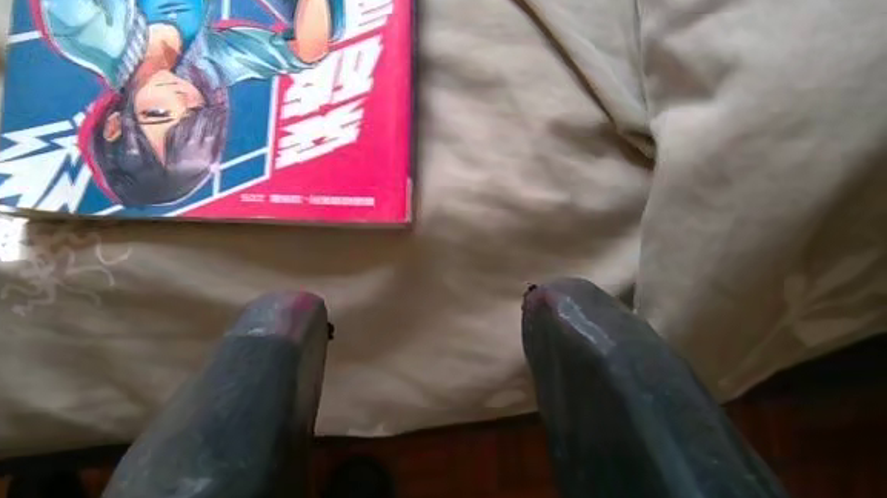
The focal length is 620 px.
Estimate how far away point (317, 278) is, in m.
0.242
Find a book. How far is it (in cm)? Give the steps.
Position in the image: (208, 68)
Endpoints: (6, 67), (410, 70)
Span in pixels = √((410 − 6)² + (70 − 67)²) = 404 px
Physical span ≈ 14.9 cm
Depth = focal length × physical span ÷ span in pixels = 620 × 14.9 ÷ 404 = 22.9 cm
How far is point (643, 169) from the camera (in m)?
0.232
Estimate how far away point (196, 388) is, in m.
0.066
